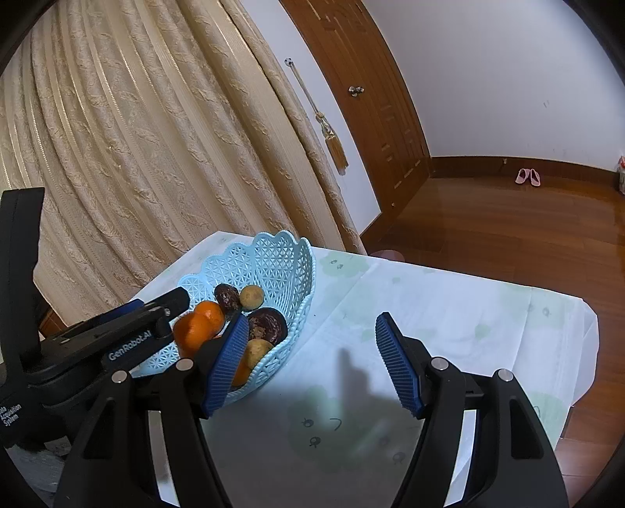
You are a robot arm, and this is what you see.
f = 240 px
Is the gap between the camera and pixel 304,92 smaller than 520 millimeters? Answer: No
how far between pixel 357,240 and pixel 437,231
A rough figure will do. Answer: 66 centimeters
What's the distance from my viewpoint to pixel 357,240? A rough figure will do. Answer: 113 centimeters
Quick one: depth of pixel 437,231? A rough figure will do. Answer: 140 centimeters
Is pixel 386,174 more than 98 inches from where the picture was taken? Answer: No
